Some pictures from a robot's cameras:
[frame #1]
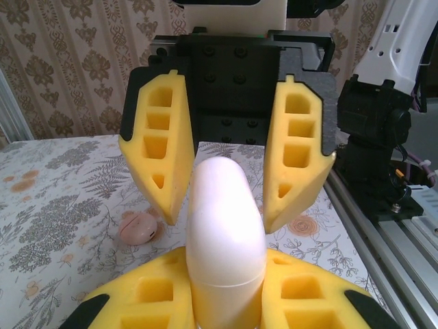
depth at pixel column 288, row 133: 0.115 m.
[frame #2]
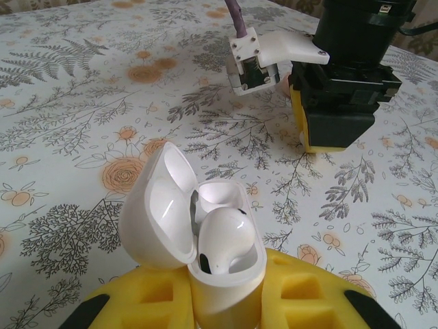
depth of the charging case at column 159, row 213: 0.064 m.
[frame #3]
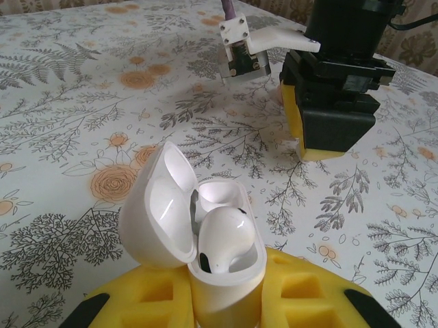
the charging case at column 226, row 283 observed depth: 0.061 m.
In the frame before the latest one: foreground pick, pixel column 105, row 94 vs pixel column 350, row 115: Pixel column 350, row 115.
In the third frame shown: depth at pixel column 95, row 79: 0.327 m.
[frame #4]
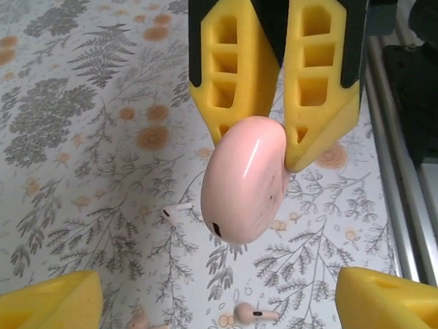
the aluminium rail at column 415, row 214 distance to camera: 0.332 m.
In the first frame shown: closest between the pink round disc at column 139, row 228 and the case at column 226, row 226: The case.
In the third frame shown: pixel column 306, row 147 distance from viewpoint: 0.221 m.
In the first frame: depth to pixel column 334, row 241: 0.323 m.
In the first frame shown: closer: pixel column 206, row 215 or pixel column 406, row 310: Pixel column 206, row 215.
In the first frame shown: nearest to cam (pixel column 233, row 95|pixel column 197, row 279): Pixel column 197, row 279.
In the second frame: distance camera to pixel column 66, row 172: 0.223 m.
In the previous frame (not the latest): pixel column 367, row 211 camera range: 0.243 m.
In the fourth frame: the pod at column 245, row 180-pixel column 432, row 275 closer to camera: The pod at column 245, row 180.
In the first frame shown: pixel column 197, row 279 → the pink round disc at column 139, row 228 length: 0.301 m.
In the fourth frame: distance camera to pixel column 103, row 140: 0.397 m.
